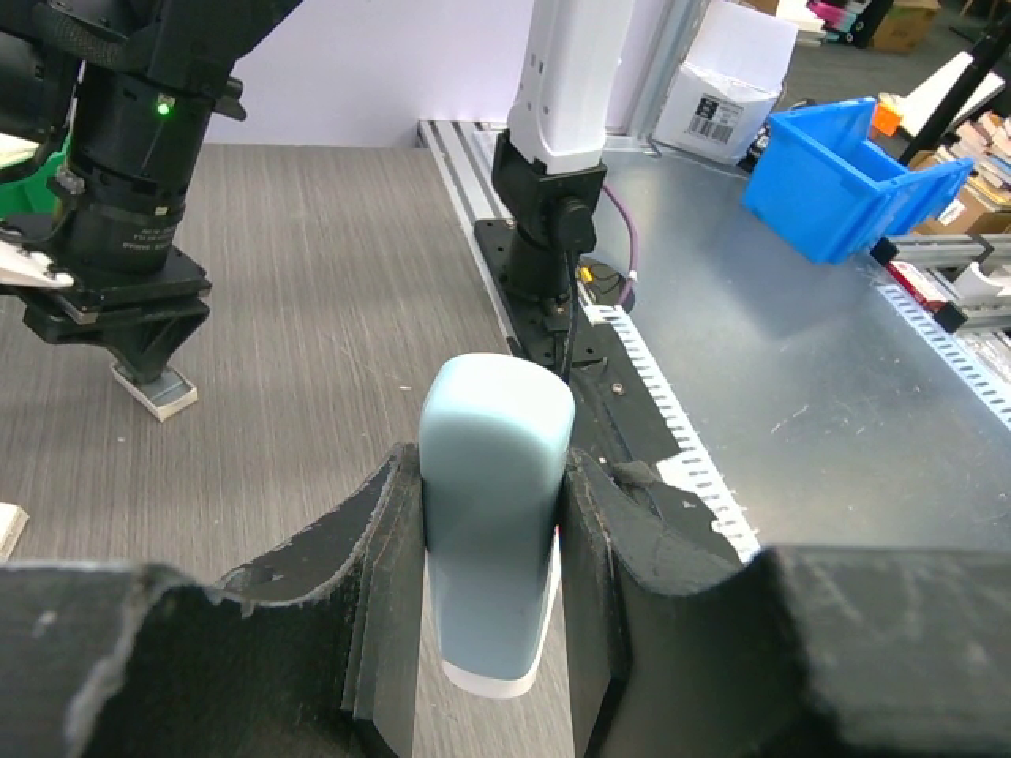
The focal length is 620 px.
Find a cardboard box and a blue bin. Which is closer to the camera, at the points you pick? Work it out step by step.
Cardboard box: pixel (729, 82), depth ≈ 75.5 cm
Blue bin: pixel (826, 188), depth ≈ 66.9 cm
Comparison: 66.9 < 75.5
Answer: blue bin
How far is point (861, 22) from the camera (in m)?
4.08
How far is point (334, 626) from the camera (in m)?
0.06
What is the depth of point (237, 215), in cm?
57.7
